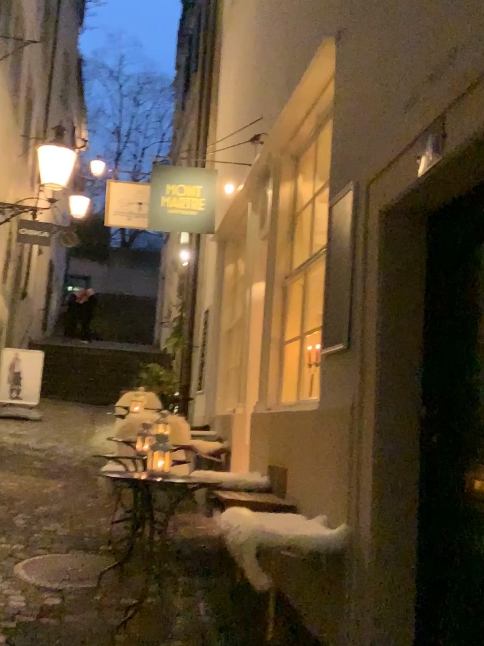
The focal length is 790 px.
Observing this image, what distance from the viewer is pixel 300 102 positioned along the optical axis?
458 cm

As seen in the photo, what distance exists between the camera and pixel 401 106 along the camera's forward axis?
3070 millimetres

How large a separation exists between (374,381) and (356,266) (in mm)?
508

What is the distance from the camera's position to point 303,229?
170 inches

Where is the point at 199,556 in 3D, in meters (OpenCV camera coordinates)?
(-0.25, 1.40, 4.71)

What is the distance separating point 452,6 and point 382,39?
2.46ft

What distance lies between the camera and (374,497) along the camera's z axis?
3.19 metres

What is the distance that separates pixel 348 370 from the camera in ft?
11.3

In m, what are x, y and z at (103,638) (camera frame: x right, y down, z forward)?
(-0.64, 1.45, 3.61)

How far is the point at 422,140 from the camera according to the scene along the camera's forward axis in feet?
9.15

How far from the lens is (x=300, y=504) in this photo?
3892 millimetres

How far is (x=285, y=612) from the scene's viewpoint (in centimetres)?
369

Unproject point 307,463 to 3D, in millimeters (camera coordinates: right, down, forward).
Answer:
(321, 687, 3875)

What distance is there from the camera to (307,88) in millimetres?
4469
